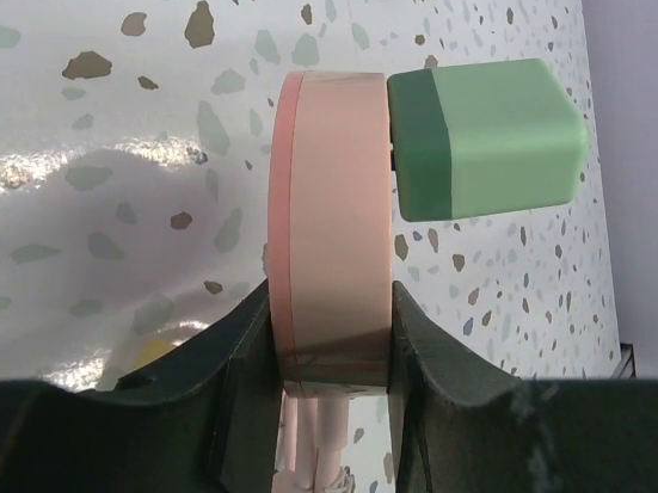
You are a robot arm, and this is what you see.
Exceeds 24 millimetres in width: the green plug? (yes/no)
yes
what is distance of the green plug to the camera
In millimetres, please. A rough figure will do.
106 millimetres
distance from camera to the round pink socket? In millimetres, please. A rough figure will do.
102 millimetres
